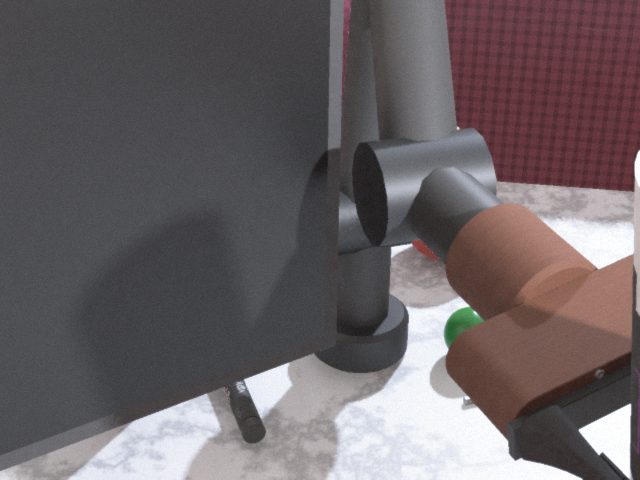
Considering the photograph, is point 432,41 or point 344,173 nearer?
point 432,41

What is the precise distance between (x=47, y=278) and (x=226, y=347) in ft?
0.44

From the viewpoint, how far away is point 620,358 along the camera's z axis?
545 millimetres

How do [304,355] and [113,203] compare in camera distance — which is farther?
[304,355]

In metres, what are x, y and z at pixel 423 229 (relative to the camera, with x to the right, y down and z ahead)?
(0.055, -0.006, 0.656)

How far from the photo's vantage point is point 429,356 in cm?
97.1

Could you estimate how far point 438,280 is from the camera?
1066mm

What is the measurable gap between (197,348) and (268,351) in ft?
0.17

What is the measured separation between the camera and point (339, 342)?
0.94 metres

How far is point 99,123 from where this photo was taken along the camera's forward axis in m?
0.61

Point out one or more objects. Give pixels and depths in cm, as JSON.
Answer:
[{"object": "marker", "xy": [245, 412], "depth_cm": 88.3}]

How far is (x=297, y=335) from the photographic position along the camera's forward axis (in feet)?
2.49

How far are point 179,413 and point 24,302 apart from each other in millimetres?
291

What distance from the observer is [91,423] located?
69.9 cm

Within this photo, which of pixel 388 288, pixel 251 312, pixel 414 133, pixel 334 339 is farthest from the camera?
pixel 388 288

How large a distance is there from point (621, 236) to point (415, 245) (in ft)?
0.67

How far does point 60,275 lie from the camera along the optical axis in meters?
0.64

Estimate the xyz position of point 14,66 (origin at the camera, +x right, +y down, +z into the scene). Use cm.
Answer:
(-14.3, -8.1, 57.5)
